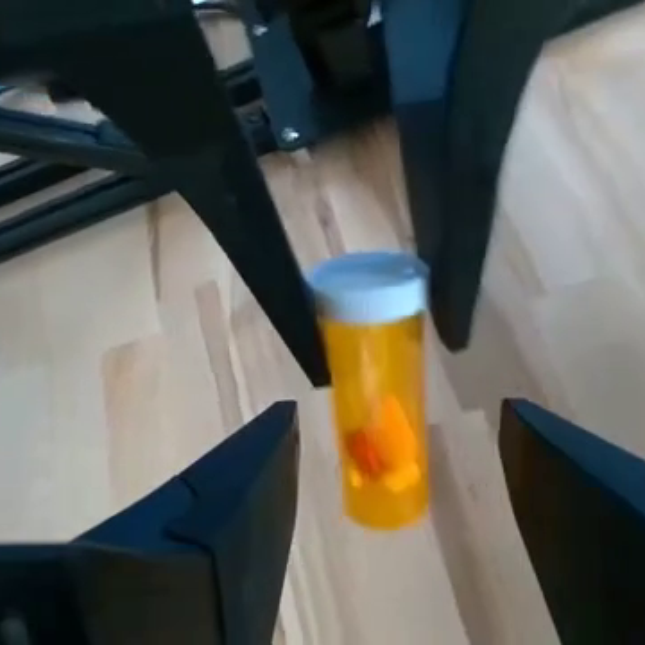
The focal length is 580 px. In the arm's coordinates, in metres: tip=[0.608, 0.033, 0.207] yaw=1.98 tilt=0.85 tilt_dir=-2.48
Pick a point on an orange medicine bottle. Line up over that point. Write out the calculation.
Orange medicine bottle: pixel (368, 285)
Going straight down, the gripper lands at: (419, 435)
Gap right in the picture ≈ -0.006 m
Gap up in the picture ≈ 0.026 m
Picture right, in the arm's axes = (cos(yaw), sin(yaw)) = (cos(1.98), sin(1.98)) = (-0.398, 0.917)
Picture up, in the arm's axes = (-sin(yaw), cos(yaw)) = (-0.917, -0.398)
Move = gap right × picture right + gap up × picture up = -0.006 × (-0.398, 0.917) + 0.026 × (-0.917, -0.398) = (-0.021, -0.016) m
New position = tip + move = (0.608, 0.033) + (-0.021, -0.016) = (0.587, 0.017) m
Distance to move = √((-0.021)² + (-0.016)²) = 0.026 m
Lined up before the move (within 0.02 m)? 0.026 ≥ 0.02, so no
